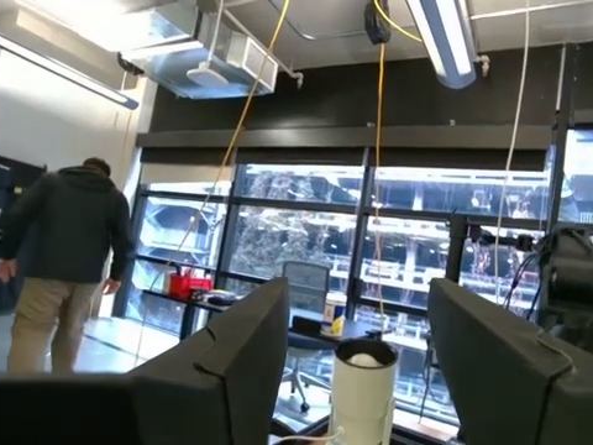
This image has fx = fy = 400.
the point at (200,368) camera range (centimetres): 6
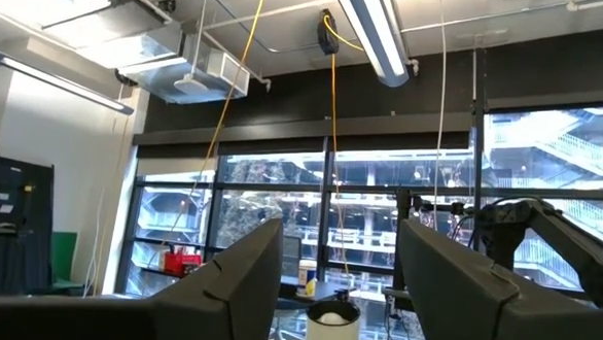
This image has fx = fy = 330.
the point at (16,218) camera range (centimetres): 270
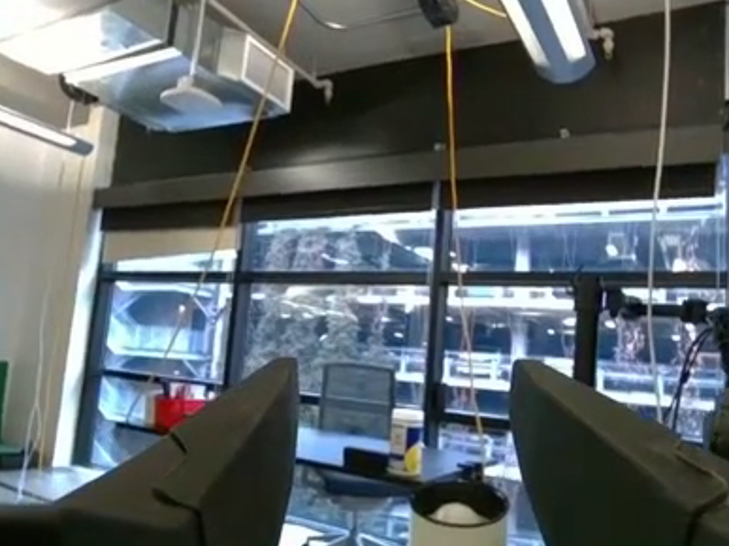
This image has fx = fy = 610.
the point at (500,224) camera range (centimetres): 344
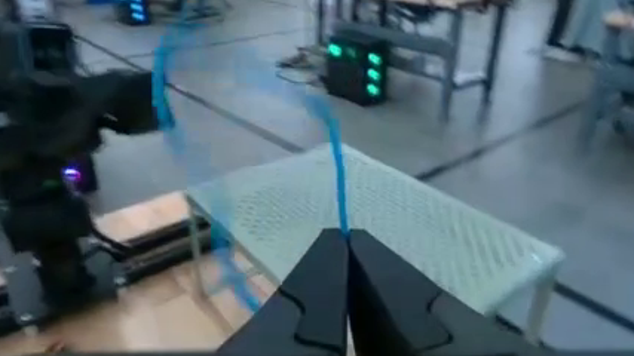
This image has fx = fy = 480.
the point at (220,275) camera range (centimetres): 65
